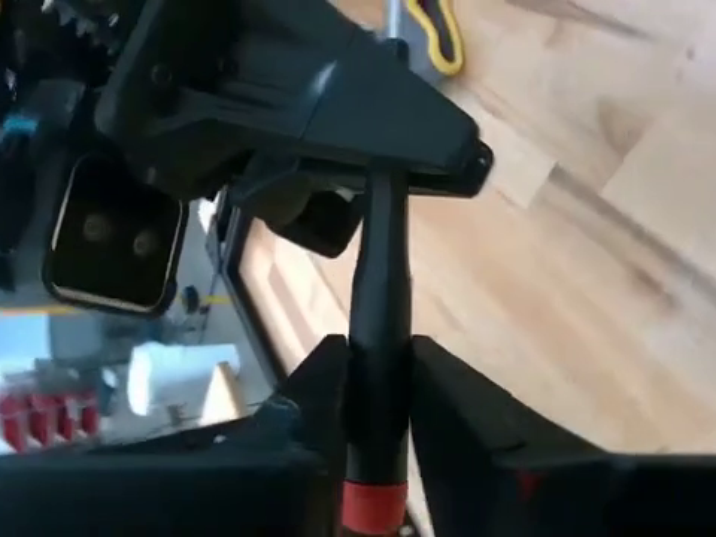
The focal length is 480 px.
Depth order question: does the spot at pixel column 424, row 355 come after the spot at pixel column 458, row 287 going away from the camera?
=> no
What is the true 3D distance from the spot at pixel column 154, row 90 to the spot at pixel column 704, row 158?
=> roughly 21.9cm
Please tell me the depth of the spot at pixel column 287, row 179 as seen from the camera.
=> roughly 13.8cm
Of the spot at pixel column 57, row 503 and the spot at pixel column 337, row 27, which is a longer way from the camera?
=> the spot at pixel column 337, row 27
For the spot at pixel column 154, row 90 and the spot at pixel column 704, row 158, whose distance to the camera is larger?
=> the spot at pixel column 704, row 158
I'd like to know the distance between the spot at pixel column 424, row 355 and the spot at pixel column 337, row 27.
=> roughly 7.2cm
